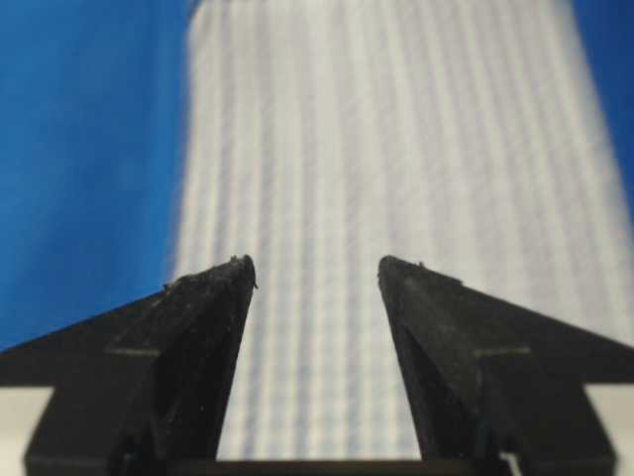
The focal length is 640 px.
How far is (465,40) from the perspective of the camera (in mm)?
492

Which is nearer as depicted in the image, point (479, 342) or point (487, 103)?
point (479, 342)

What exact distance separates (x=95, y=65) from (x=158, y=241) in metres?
0.167

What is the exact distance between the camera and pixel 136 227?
41.7 cm

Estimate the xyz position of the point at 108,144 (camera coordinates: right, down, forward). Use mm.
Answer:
(-143, -72, 451)

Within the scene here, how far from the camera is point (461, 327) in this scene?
0.323 ft

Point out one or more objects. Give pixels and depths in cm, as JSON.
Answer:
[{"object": "towel", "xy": [397, 150], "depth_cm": 44.3}]

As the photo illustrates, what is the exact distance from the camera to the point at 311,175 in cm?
43.4

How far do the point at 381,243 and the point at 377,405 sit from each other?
0.103m

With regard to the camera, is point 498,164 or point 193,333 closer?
point 193,333

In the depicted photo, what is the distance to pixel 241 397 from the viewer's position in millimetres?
361

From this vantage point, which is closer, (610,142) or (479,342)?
(479,342)

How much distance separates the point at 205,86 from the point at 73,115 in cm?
9.7

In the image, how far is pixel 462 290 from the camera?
0.392 feet

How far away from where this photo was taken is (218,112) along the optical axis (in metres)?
0.463

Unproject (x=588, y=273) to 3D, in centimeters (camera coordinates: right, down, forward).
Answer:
(17.0, 1.6, 39.6)

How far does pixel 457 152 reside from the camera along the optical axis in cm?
44.1

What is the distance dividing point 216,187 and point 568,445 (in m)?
0.370
